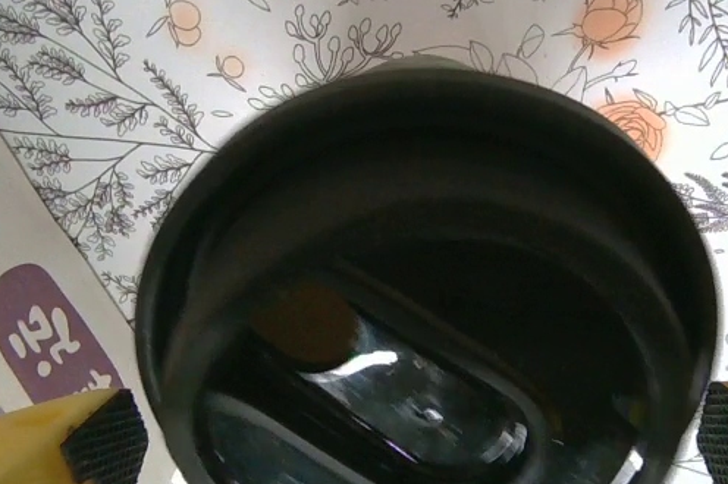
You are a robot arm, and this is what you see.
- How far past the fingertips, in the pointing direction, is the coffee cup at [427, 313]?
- 0.6 centimetres
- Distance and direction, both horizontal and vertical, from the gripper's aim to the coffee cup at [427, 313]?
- 0.1 centimetres to the right, then 1.5 centimetres up
